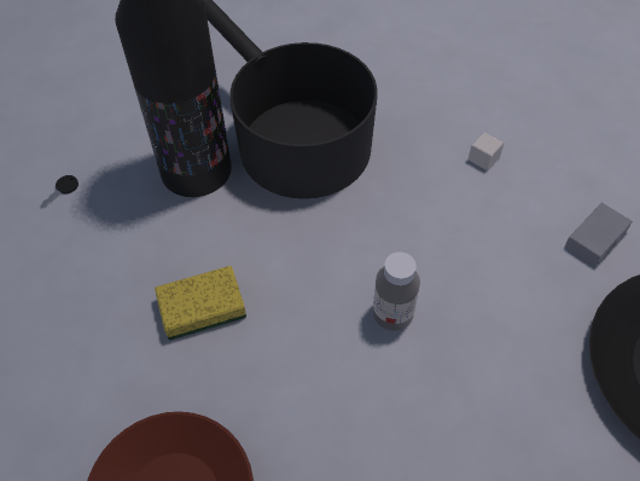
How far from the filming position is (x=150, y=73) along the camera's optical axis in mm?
694

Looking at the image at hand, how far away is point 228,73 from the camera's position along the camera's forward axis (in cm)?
97.7

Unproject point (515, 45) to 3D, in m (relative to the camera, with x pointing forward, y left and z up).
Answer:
(1.002, -0.271, 0.272)

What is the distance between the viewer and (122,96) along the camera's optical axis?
953mm

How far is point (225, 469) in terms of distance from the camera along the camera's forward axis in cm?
65.8

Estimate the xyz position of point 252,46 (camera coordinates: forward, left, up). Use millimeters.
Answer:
(861, 82, 235)

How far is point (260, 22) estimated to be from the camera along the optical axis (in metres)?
1.038

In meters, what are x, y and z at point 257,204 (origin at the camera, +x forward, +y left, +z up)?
(0.846, 0.074, 0.043)

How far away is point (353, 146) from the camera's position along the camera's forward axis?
80.5 centimetres

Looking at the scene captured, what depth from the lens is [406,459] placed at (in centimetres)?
67.2

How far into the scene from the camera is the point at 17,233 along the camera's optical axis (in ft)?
2.704

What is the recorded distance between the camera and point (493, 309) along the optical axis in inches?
30.03
